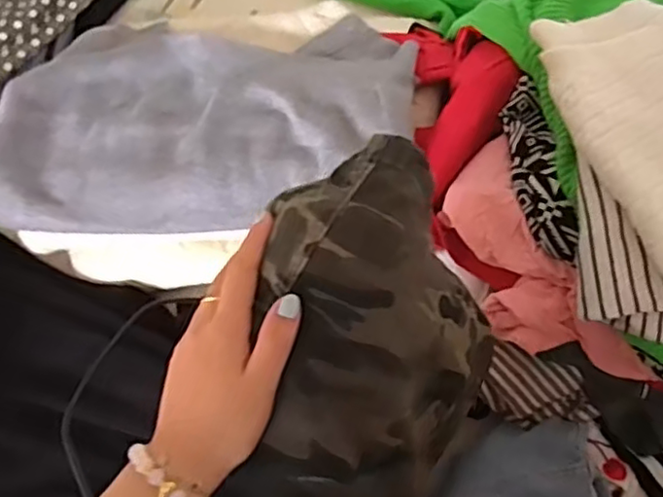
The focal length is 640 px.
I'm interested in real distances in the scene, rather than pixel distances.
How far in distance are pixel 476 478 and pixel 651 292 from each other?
0.955ft

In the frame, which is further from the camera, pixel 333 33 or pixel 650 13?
pixel 333 33

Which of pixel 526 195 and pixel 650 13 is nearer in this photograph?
pixel 650 13

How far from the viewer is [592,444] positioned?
0.658 meters

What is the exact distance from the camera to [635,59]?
0.514m

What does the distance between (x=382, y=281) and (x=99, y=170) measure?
1.543ft

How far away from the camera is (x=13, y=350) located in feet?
3.243

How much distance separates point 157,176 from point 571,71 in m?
0.450

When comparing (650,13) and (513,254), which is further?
(513,254)

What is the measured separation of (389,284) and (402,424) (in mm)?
95

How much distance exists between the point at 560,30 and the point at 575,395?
1.267 feet

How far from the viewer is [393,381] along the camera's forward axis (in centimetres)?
40.9

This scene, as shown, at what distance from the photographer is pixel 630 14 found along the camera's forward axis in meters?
0.538

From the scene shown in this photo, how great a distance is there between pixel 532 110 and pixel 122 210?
45.3cm

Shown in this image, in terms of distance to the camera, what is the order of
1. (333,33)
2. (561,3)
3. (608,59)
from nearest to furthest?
(608,59) → (561,3) → (333,33)

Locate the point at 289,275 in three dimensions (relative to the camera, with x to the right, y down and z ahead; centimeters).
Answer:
(-2.1, 1.6, 39.4)

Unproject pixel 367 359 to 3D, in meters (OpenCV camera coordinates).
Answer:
(0.026, 0.067, 0.394)

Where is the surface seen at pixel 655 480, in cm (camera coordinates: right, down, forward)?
(34.5, 24.8, 62.9)

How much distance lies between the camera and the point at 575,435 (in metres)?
0.642

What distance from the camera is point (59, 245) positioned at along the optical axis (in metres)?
0.840

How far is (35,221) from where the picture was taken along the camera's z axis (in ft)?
2.562

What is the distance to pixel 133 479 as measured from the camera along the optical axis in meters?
0.376

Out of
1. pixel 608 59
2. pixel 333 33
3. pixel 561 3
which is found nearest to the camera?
pixel 608 59
